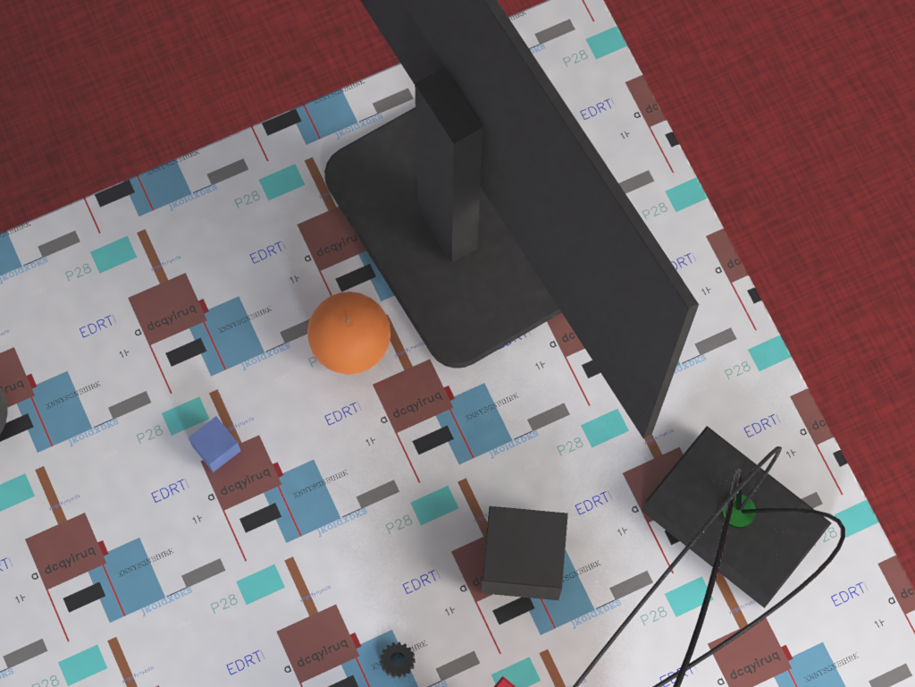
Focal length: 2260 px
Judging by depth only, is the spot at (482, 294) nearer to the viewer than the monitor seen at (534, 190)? nope
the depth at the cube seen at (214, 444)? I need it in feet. 6.0 ft
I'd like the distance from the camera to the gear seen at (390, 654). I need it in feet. 5.9 ft
